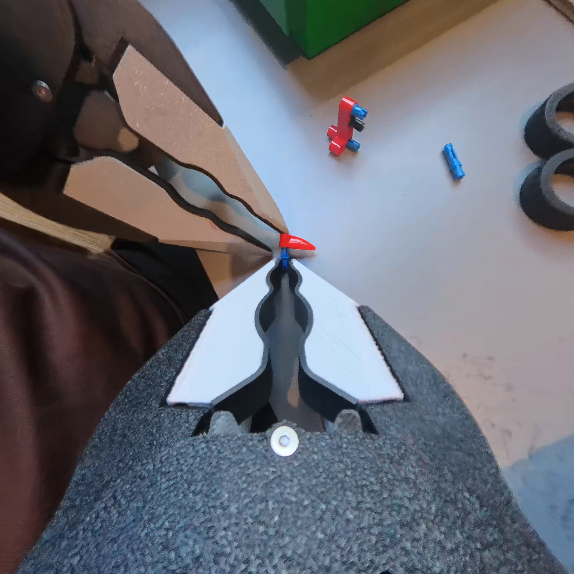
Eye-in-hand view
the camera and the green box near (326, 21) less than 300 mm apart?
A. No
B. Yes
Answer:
B
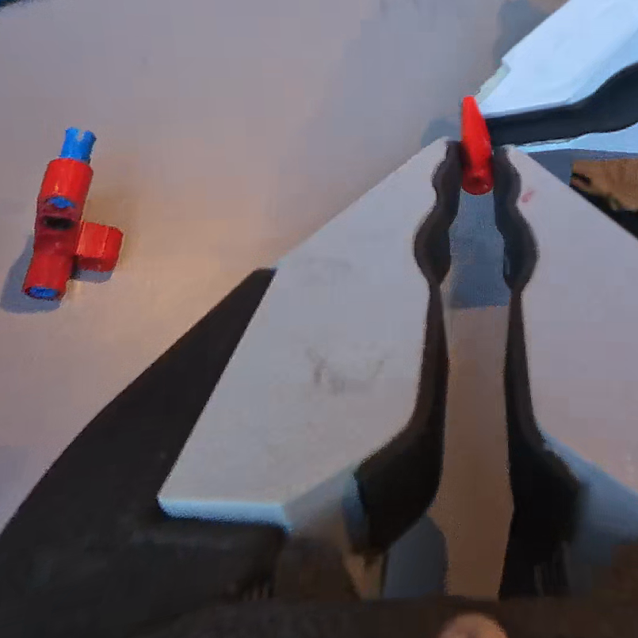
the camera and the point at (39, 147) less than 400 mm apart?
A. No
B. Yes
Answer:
B
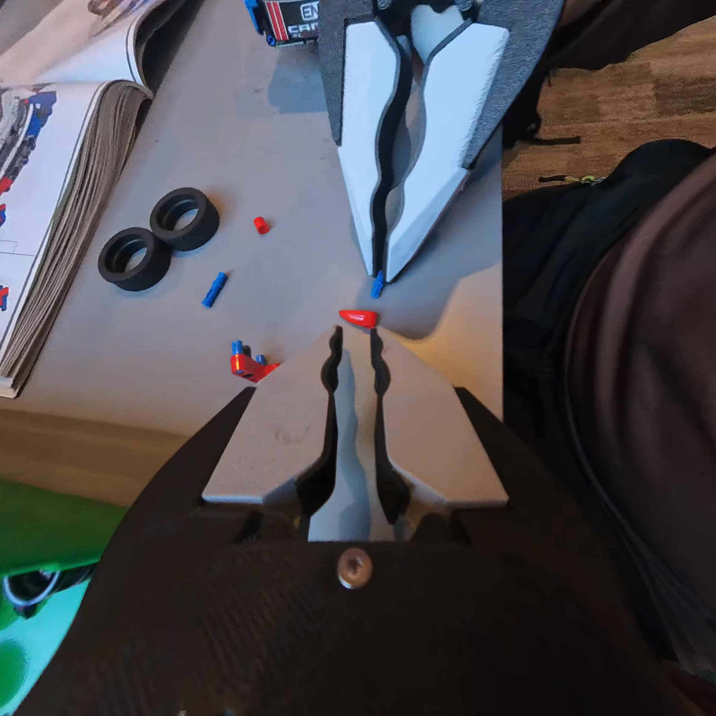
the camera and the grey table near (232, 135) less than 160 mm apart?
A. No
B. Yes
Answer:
A
